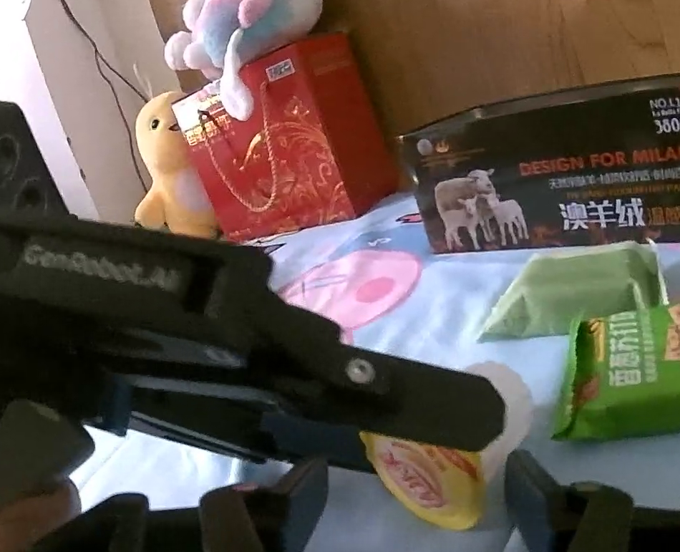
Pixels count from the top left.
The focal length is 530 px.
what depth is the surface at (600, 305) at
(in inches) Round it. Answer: Estimated at 7 in.
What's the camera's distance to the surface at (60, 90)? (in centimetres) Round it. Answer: Approximately 75 cm.
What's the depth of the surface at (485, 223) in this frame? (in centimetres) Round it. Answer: Its depth is about 31 cm.
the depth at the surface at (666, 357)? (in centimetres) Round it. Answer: I'd estimate 14 cm.
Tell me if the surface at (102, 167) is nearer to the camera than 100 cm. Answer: yep
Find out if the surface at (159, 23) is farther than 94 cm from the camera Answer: nope
